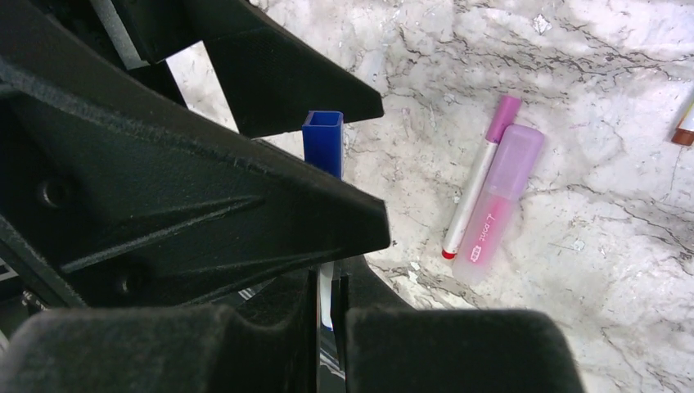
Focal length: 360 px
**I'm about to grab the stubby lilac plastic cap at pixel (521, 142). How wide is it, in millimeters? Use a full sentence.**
The stubby lilac plastic cap at pixel (521, 142) measures 22 millimeters across.

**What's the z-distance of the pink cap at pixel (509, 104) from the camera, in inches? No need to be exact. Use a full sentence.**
The camera sees the pink cap at pixel (509, 104) at a depth of 9 inches.

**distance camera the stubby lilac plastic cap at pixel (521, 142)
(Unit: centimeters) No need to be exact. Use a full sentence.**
In camera coordinates, the stubby lilac plastic cap at pixel (521, 142) has a depth of 22 centimeters.

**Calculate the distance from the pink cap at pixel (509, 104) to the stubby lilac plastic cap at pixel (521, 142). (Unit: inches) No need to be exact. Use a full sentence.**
Between the pink cap at pixel (509, 104) and the stubby lilac plastic cap at pixel (521, 142), the distance is 1 inch.

